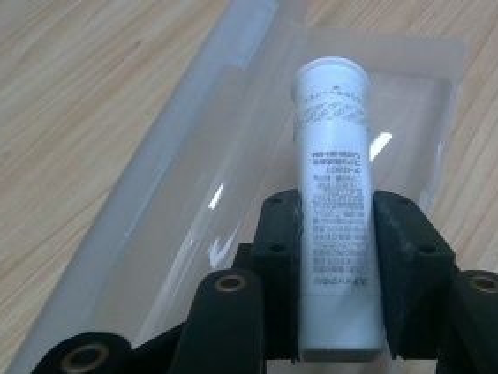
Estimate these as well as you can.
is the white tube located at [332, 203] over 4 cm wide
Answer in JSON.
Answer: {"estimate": false}
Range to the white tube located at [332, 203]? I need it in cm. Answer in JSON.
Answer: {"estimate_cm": 9.4}
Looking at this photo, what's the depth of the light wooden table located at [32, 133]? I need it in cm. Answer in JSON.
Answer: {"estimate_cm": 19.5}
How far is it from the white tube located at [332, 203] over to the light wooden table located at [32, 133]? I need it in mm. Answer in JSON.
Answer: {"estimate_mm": 181}
